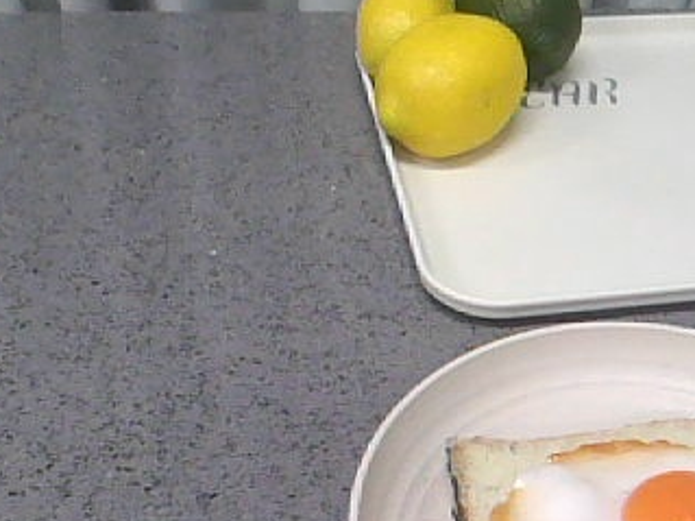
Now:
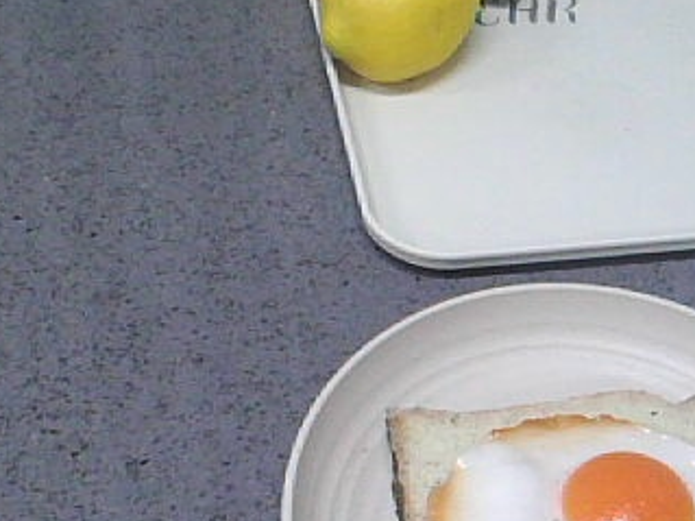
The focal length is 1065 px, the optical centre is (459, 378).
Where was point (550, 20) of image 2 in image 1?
[592, 102]
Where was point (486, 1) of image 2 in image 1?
[531, 87]
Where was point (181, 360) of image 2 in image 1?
[249, 404]
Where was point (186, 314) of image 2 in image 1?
[252, 364]
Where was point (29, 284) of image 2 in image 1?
[106, 340]
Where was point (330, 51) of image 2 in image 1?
[385, 130]
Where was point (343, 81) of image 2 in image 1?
[398, 158]
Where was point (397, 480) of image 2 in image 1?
[459, 503]
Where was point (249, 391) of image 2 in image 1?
[313, 430]
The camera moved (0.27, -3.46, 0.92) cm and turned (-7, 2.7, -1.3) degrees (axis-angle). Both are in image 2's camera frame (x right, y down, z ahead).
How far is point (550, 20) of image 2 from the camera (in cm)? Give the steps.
Match in image 1: (592, 102)
Lens distortion: small
Without the rotation = (592, 102) rotated by (7, -2.7, 1.3) degrees = (553, -38)
Parallax in y = -38 - 20 = -58 px
Pixels from centre = -38 - 378 = -416 px
Depth = (focal length * move down - pixels from centre * move ahead) / parallax = (1065 * (-3.46) - (-416) * 0.92) / (-58) = (-3684.9 - (-382.72)) / (-58) = -3302.18 / (-58) = 56.9 cm
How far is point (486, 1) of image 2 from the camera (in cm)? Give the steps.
Match in image 1: (531, 87)
Lens distortion: small
Without the rotation = (531, 87) rotated by (7, -2.7, 1.3) degrees = (491, -56)
Parallax in y = -56 - 1 = -57 px
Pixels from centre = -56 - 378 = -434 px
Depth = (focal length * move down - pixels from centre * move ahead) / parallax = (1065 * (-3.46) - (-434) * 0.92) / (-57) = (-3684.9 - (-399.28)) / (-57) = -3285.62 / (-57) = 57.6 cm
